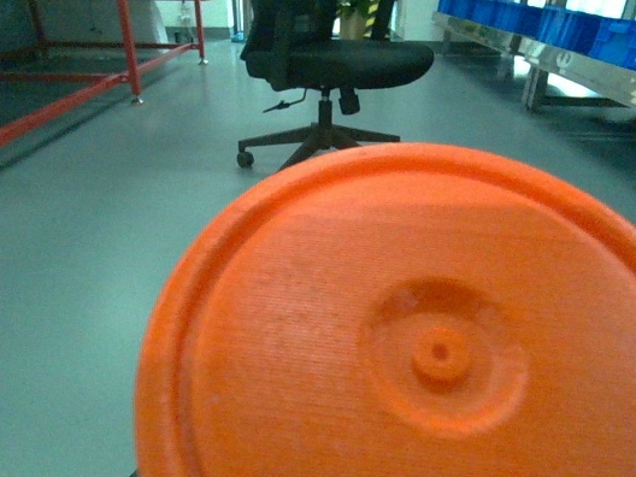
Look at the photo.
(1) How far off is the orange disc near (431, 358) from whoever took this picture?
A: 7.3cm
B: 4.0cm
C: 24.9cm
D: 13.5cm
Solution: A
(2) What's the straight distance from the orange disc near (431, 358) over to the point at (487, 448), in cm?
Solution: 1.5cm
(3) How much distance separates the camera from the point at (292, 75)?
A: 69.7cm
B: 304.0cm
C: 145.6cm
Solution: C
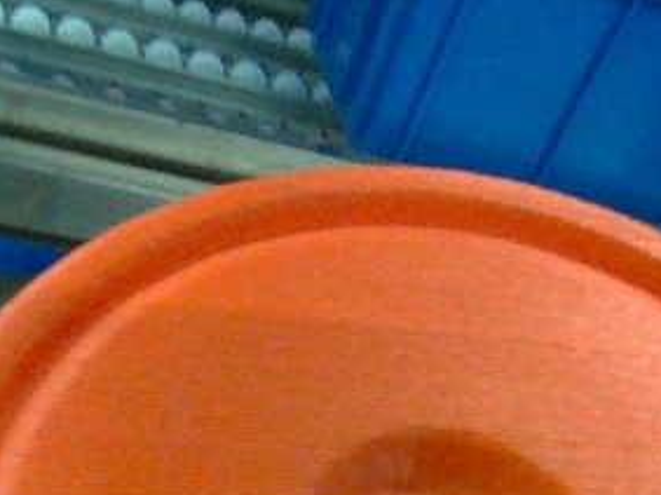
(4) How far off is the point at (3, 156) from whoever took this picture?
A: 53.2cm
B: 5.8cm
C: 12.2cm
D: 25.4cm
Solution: A
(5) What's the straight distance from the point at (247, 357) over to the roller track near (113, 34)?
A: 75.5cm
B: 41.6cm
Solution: A
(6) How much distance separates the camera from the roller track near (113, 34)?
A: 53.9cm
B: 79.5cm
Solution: B
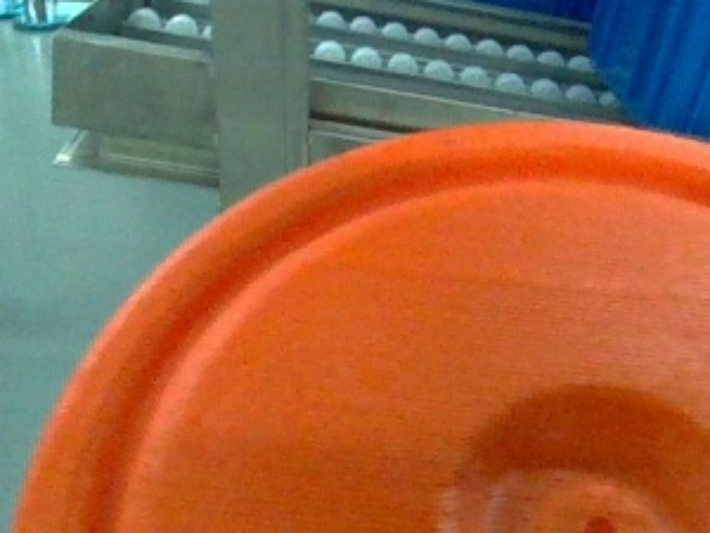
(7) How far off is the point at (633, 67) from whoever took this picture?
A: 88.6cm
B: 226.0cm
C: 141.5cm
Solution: A
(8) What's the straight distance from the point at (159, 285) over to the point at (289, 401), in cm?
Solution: 1.6cm
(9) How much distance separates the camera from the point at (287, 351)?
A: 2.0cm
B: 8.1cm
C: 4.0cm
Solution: B
